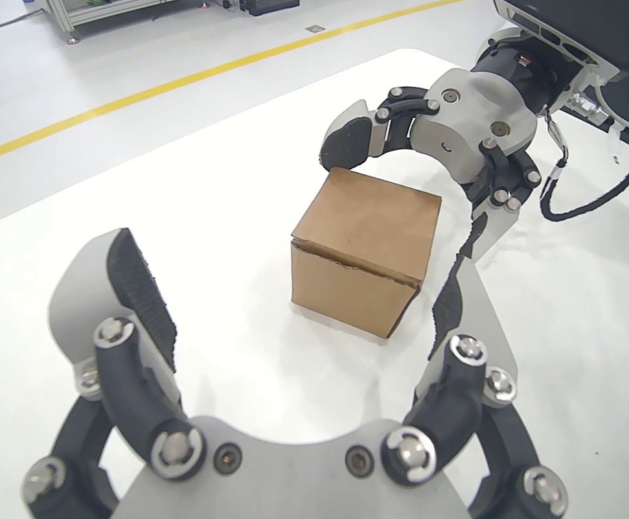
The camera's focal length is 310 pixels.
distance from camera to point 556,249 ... 0.30 m.
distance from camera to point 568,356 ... 0.24 m.
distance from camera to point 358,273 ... 0.19 m.
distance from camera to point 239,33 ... 2.14 m.
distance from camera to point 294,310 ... 0.26 m.
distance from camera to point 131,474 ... 0.19 m.
